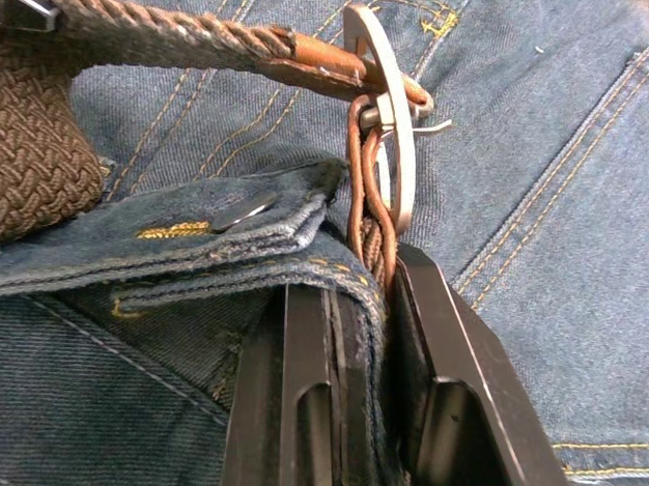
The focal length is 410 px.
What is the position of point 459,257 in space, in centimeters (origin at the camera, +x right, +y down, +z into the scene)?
(4.7, 0.5, 14.0)

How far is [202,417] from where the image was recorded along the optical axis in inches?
4.01

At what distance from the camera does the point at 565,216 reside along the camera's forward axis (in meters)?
0.160

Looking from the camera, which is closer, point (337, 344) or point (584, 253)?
point (337, 344)

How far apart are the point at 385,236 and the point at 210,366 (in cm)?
5.8

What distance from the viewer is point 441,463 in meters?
0.061

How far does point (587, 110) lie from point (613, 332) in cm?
9.9

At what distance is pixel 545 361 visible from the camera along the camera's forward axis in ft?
0.449

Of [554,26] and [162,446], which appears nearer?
[162,446]

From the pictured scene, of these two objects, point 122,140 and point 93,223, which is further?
point 122,140

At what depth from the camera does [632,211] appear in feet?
0.552

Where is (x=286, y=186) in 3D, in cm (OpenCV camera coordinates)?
(-0.8, -1.3, 8.9)

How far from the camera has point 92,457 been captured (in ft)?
0.327

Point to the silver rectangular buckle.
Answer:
(388,147)

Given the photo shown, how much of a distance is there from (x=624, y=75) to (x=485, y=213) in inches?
4.62

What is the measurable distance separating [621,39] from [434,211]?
0.500ft

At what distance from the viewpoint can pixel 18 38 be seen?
8.7 centimetres

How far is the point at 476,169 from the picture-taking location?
0.156 metres
